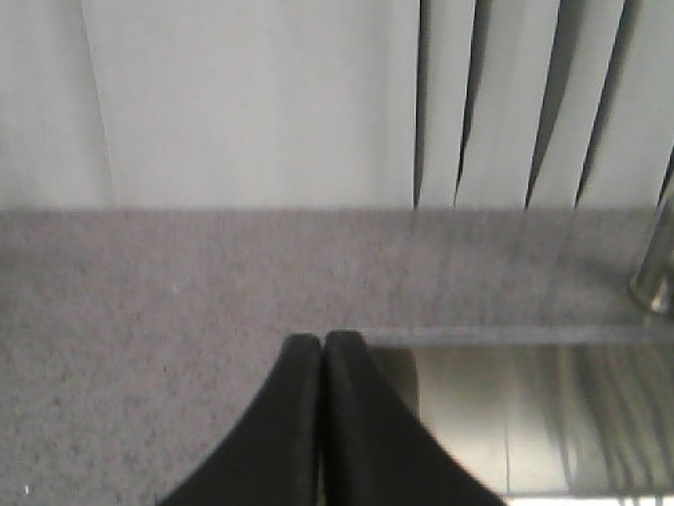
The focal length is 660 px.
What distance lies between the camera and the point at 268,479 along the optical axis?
0.244 feet

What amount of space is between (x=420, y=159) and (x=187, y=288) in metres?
0.242

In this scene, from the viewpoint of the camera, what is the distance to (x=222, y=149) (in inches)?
23.18

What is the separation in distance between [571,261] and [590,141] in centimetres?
11.6

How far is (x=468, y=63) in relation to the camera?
555mm

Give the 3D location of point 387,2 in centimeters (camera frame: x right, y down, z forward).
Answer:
(4.0, -20.0, 51.9)

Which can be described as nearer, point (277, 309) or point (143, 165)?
point (277, 309)

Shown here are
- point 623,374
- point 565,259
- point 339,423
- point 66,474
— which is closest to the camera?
point 339,423

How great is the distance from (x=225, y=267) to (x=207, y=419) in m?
0.154

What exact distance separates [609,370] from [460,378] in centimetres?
10.9

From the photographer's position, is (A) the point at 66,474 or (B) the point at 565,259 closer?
(A) the point at 66,474

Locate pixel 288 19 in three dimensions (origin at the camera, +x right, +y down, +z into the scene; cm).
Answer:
(-4.0, -19.0, 52.6)

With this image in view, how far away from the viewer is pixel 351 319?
0.506 metres

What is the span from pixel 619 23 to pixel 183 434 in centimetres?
45.6

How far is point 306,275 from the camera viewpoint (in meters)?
0.545

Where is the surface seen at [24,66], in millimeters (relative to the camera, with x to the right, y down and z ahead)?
(-255, -152, 529)

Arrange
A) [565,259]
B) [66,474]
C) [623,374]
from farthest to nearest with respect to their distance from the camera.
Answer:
[565,259], [623,374], [66,474]

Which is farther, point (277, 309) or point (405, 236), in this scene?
point (405, 236)

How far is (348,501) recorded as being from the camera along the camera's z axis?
0.075 m

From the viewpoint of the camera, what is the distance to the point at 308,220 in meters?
0.610

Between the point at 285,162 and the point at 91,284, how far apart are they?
0.199 meters

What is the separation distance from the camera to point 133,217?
60.1cm

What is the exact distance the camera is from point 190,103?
55.9 cm
